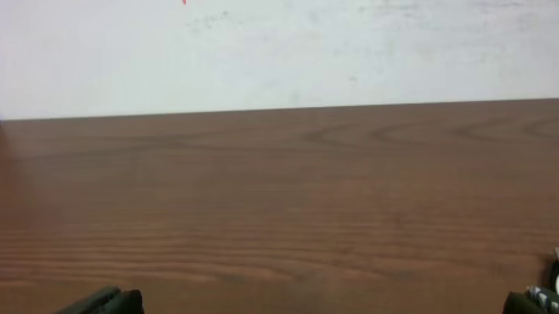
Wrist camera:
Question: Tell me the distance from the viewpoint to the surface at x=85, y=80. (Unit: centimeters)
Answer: 64.7cm

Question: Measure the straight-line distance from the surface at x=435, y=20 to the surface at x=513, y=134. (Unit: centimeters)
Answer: 19.1cm

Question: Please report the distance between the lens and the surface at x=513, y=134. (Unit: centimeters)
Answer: 48.4cm

